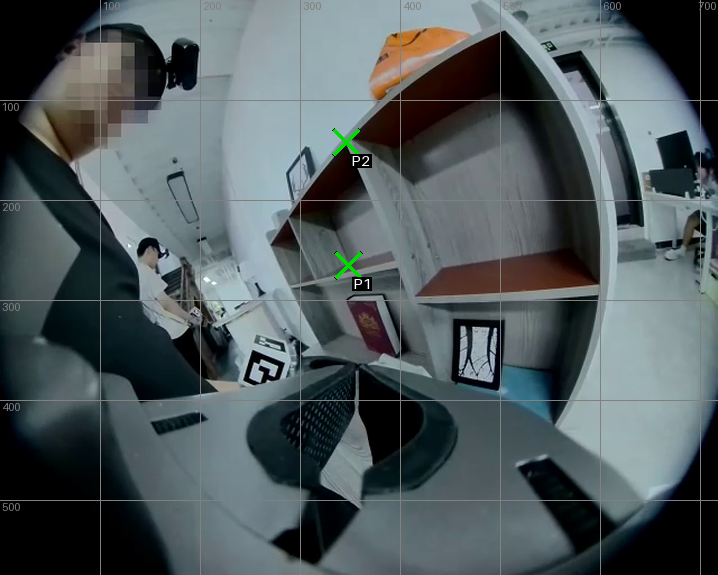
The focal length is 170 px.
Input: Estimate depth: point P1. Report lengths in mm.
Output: 522 mm
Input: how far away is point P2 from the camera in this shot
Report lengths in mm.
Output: 218 mm
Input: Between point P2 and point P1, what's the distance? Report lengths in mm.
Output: 346 mm
